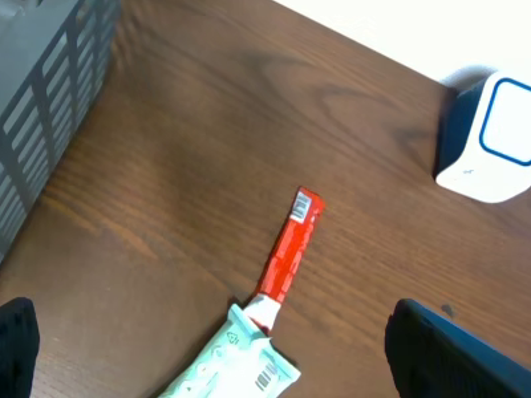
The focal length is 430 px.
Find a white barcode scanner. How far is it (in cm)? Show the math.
Location: (493, 141)
Opposite edges: (473, 198), (513, 78)
Apparent size = sqrt((513 - 473)^2 + (198 - 78)^2) = 126 px
Actual size ≈ 13.8 cm
Distance = focal length * actual size / apparent size = 430 * 13.8 / 126 = 47.1 cm
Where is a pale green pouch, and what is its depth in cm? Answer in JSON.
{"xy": [239, 374], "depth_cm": 36.8}
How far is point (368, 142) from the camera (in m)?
0.503
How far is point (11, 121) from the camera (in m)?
0.215
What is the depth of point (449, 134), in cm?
50.7
